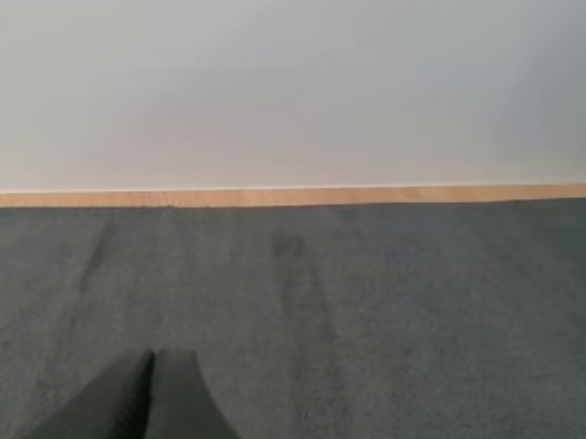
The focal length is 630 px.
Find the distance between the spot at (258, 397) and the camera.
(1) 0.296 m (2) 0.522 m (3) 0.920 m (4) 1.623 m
1
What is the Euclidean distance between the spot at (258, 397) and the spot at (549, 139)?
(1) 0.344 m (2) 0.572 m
1
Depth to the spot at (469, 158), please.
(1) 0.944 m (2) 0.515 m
2
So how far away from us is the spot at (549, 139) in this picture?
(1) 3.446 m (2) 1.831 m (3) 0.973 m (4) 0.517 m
4
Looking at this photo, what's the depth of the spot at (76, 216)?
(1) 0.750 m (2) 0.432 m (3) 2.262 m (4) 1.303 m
2
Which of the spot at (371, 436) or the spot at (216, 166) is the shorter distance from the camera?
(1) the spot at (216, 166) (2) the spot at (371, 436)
2
